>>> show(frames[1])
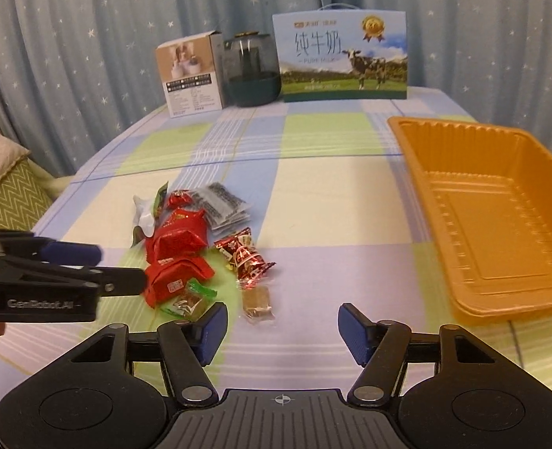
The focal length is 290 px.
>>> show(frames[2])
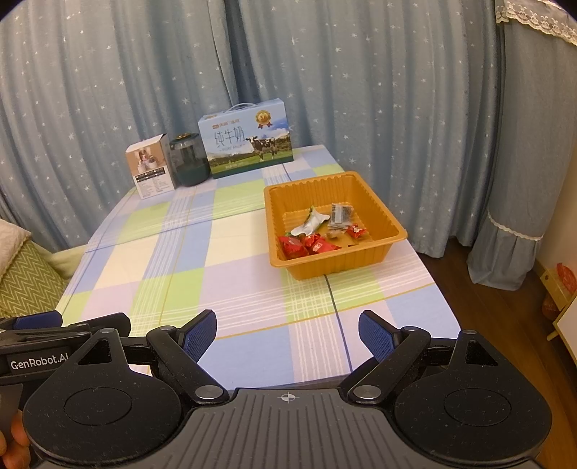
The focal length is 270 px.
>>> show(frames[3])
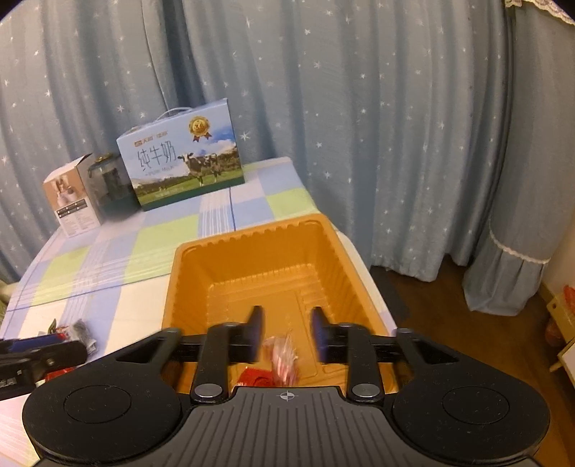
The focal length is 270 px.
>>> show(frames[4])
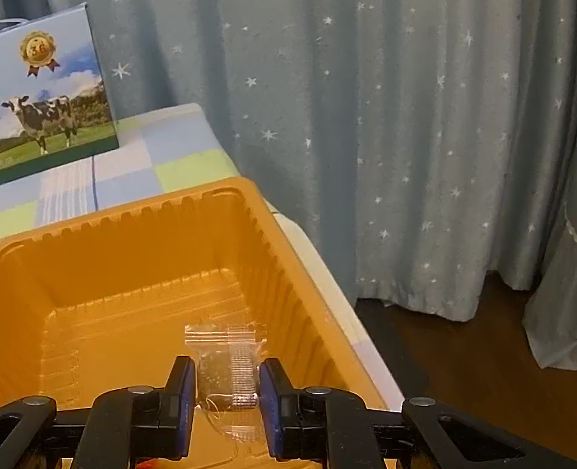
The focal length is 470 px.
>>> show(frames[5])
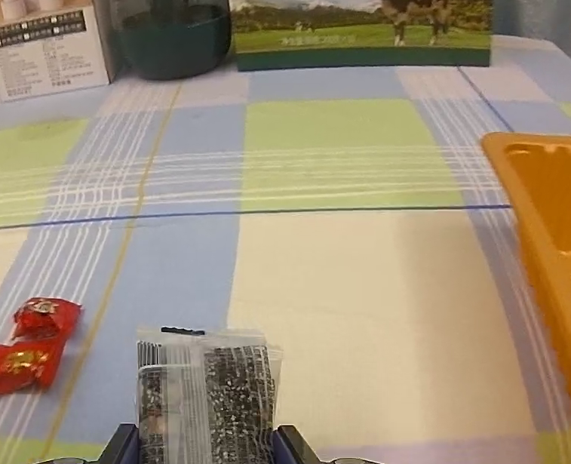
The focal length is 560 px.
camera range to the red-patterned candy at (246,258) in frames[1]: 9.7 inches
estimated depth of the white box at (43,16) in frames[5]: 21.3 inches
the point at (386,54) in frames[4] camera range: 38.5 inches
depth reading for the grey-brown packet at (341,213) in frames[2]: 21.5 inches
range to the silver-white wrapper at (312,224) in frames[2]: 21.0 inches
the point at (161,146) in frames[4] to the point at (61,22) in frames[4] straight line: 8.5 inches
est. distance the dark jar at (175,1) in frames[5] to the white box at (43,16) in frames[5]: 5.7 inches
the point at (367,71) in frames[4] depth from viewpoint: 39.0 inches
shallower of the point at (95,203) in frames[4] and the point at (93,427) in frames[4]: the point at (93,427) in frames[4]
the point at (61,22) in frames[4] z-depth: 20.3 inches
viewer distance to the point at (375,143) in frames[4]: 43.4 inches
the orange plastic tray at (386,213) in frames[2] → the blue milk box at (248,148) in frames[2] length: 21.4 inches
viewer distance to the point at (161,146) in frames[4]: 24.3 inches
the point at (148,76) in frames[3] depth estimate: 21.5 inches
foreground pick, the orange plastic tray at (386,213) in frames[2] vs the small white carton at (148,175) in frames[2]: the orange plastic tray
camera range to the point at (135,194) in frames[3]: 23.8 inches
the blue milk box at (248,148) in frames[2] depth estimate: 32.4 inches
